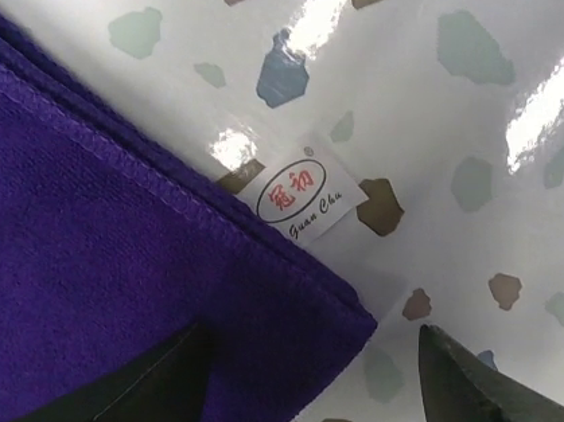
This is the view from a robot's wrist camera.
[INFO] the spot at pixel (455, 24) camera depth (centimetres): 12.2
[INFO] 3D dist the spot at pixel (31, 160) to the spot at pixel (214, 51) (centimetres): 5.4
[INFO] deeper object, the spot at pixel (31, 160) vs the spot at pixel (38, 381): spot at pixel (38, 381)
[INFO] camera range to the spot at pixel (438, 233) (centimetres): 13.7
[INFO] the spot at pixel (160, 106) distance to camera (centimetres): 14.4
